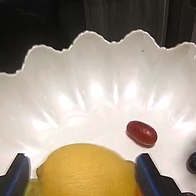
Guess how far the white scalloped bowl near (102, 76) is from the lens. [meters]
Around 0.245 meters.

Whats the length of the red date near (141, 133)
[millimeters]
Around 33 millimeters.

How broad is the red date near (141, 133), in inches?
Around 0.9 inches.

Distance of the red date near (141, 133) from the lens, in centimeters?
Around 19.3 centimeters.

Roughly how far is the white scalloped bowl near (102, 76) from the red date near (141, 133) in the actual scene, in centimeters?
Around 8.6 centimeters.

